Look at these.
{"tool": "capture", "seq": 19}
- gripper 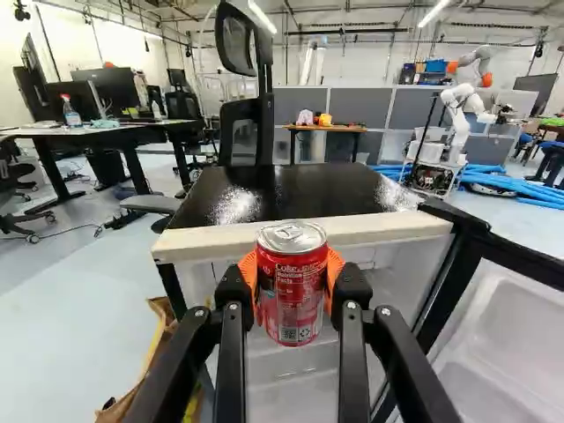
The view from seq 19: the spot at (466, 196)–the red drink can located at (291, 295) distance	3.32 meters
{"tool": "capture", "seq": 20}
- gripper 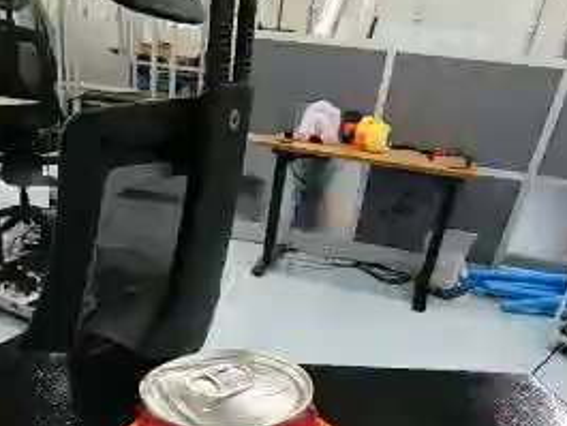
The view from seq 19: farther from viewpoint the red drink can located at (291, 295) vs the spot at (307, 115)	the spot at (307, 115)
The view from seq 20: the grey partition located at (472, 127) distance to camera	2.93 meters
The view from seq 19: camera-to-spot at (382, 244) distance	0.32 meters
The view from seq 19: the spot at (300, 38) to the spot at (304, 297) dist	8.20 meters
